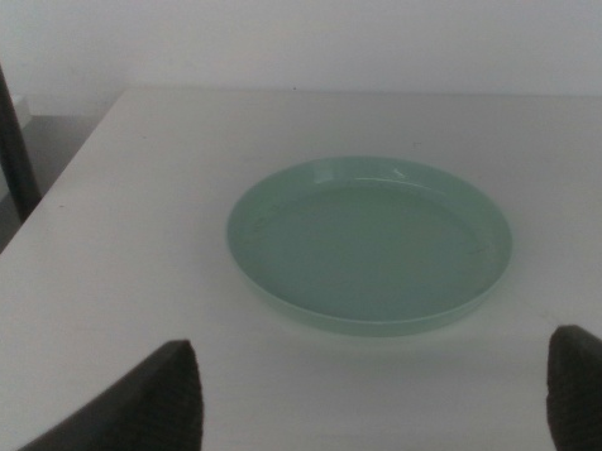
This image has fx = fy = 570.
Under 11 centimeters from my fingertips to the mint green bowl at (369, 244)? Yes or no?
no

